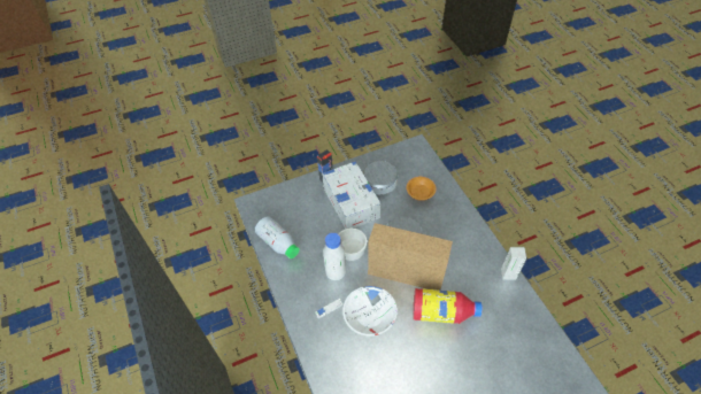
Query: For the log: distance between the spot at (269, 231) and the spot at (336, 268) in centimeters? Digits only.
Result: 17.7
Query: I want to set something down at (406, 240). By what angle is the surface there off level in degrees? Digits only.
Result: 0
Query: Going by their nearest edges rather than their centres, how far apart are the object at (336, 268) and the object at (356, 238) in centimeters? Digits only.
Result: 1.0
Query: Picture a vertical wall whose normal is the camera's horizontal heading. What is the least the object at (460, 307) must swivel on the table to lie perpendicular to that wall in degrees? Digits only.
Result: 83
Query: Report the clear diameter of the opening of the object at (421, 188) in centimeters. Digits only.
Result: 6.2
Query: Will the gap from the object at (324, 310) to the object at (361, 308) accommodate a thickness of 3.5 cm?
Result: Nope
